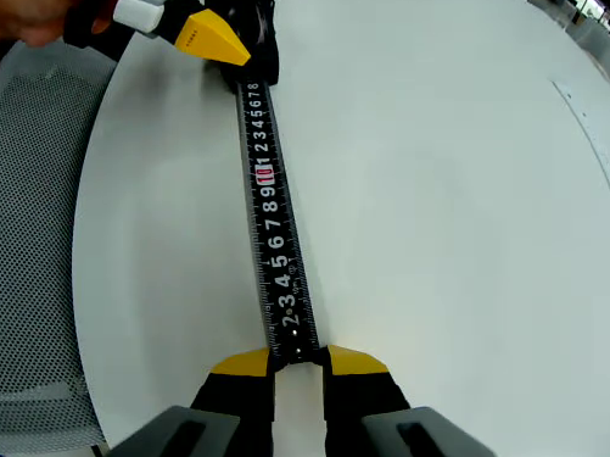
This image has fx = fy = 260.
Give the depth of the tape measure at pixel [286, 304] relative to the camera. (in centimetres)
About 12.0 cm.
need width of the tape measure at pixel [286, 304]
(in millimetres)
About 23 mm.
